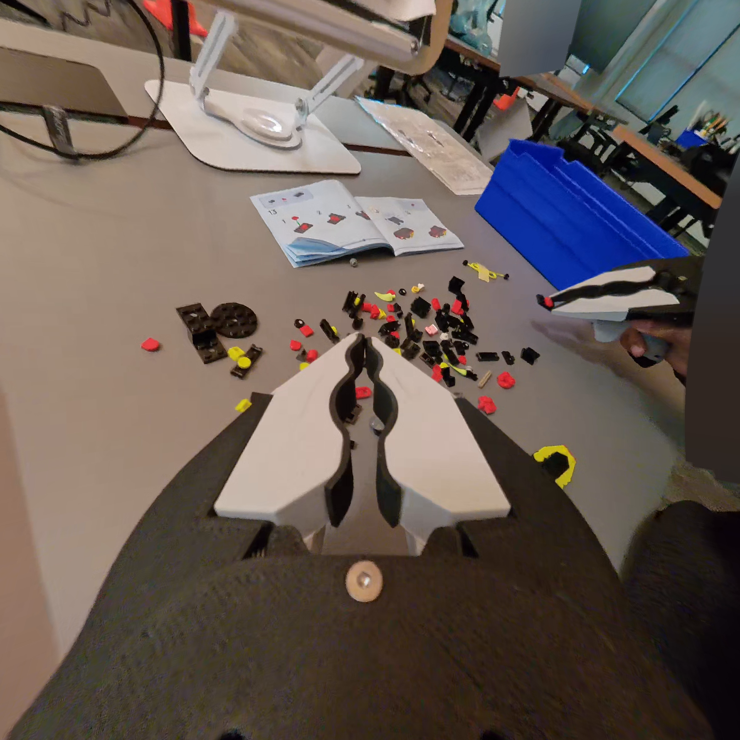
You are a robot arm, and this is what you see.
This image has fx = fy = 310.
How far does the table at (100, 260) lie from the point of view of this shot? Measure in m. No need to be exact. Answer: About 0.22m
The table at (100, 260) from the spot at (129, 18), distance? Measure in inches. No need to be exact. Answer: About 120in
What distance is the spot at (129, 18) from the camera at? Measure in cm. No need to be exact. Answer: About 195cm
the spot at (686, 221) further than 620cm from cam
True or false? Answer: False
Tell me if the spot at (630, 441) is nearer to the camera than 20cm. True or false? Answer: False
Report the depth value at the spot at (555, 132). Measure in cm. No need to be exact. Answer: About 407cm
